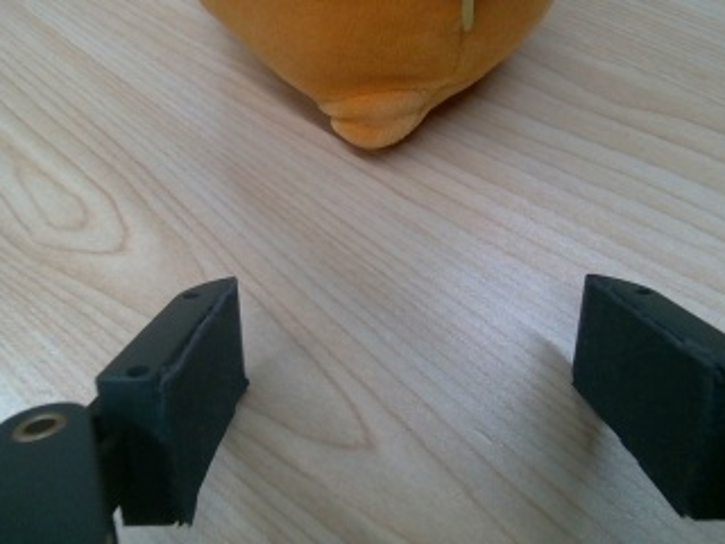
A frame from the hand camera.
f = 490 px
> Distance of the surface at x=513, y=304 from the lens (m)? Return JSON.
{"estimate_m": 0.114}
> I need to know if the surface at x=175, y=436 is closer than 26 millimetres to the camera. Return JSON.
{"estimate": false}
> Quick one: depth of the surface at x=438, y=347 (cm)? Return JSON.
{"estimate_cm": 10.9}
